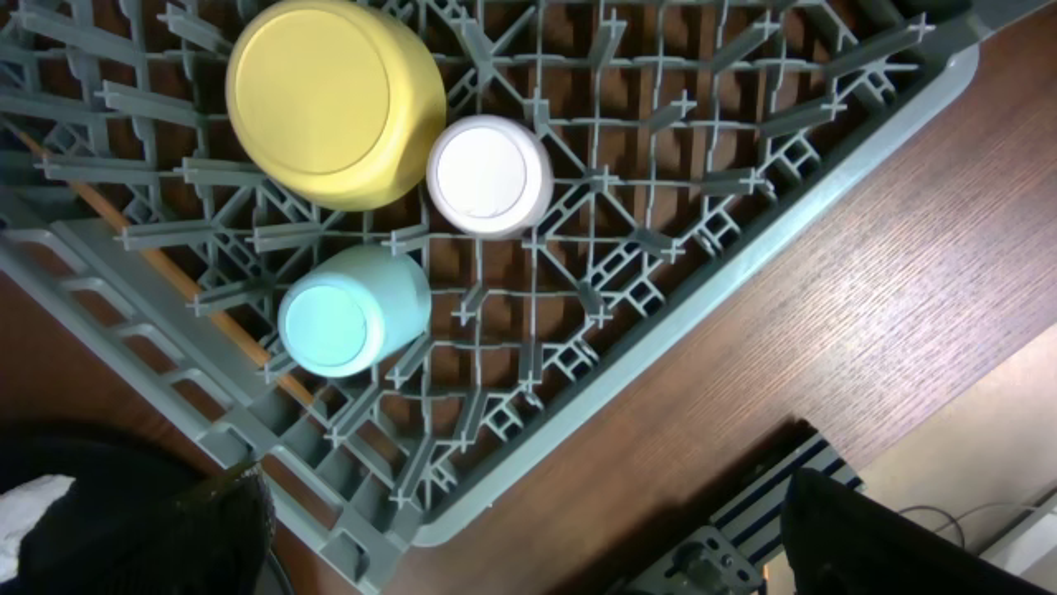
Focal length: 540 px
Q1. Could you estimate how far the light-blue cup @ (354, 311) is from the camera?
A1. 27.8 centimetres or so.

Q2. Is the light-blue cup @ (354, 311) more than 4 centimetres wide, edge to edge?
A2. Yep

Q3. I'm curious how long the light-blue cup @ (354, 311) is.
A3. I'd say 9.4 centimetres.

